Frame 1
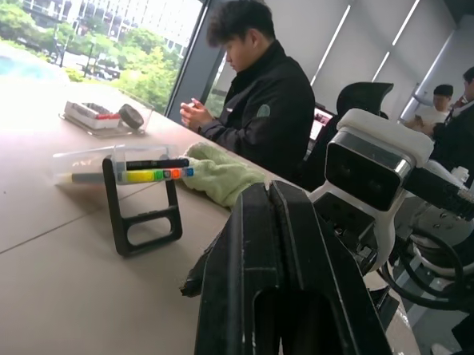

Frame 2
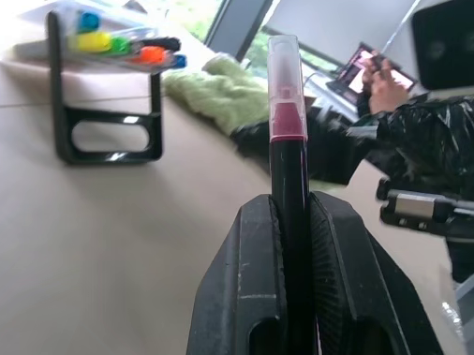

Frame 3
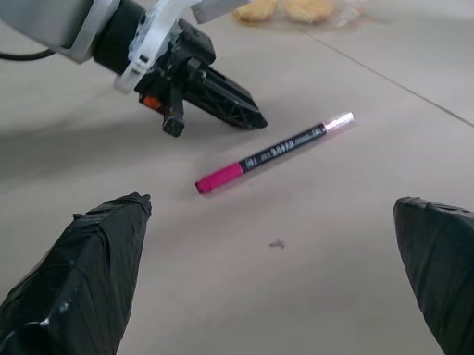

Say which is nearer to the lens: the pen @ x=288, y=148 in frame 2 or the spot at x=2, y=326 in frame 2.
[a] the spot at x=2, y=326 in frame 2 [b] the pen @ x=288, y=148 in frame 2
b
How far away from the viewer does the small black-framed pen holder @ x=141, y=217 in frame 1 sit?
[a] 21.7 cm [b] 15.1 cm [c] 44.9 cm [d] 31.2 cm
d
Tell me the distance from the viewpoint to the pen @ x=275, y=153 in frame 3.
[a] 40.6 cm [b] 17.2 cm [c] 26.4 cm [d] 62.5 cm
c
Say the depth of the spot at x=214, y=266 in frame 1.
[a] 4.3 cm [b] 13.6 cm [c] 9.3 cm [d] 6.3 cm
d
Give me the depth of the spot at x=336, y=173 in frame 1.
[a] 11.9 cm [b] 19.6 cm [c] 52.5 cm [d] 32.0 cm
b
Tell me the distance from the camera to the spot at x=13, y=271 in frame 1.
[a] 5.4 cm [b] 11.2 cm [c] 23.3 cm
c
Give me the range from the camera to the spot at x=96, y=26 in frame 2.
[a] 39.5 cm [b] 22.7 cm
b
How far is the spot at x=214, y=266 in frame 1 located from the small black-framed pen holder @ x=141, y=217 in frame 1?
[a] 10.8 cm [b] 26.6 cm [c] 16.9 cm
b
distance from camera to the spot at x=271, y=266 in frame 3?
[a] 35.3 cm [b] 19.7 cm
b
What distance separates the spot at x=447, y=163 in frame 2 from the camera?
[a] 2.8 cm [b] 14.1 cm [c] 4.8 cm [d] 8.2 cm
b
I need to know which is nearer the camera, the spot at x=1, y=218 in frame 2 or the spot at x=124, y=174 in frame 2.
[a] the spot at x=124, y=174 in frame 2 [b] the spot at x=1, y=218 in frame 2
b
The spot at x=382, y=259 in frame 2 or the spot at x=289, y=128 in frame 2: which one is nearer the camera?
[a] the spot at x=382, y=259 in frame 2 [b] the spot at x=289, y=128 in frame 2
a
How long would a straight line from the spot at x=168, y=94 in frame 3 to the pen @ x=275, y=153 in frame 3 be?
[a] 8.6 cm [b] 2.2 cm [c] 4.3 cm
a
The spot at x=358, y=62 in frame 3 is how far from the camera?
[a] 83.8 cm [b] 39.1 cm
b
